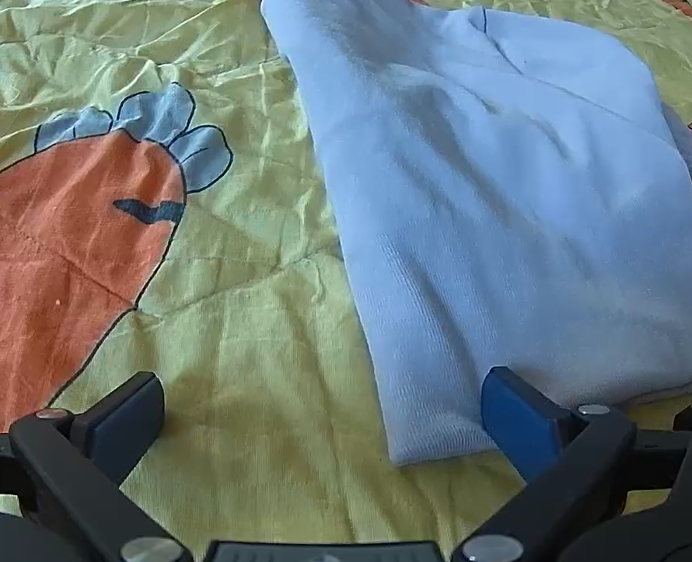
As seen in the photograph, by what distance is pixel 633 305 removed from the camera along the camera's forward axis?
18.2 centimetres

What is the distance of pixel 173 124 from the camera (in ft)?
0.756

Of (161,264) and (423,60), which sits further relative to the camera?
(423,60)

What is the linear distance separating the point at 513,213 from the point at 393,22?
0.496 ft

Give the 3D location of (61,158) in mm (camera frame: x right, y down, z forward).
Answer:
(-116, -49, 215)

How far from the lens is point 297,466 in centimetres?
14.8

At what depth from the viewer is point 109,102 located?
0.242 m

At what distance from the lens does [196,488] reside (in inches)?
5.49

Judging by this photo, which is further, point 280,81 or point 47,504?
point 280,81

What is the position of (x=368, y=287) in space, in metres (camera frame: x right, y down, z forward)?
(0.007, 0.002, 0.175)

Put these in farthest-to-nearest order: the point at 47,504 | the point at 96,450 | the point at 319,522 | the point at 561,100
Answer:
1. the point at 561,100
2. the point at 319,522
3. the point at 96,450
4. the point at 47,504

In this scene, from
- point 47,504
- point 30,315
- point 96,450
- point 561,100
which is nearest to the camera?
point 47,504

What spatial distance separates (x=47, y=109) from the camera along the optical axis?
9.27 inches

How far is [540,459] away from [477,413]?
0.130ft

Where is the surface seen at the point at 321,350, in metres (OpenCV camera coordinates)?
(-0.007, 0.021, 0.173)

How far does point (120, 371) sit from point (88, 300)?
0.030 meters

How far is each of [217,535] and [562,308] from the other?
121mm

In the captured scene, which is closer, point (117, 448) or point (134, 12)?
point (117, 448)

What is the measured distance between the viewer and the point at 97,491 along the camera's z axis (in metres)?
0.070

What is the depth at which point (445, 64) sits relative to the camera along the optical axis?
274 millimetres

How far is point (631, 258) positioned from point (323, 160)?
0.383 feet

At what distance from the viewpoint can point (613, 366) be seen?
16.4 centimetres
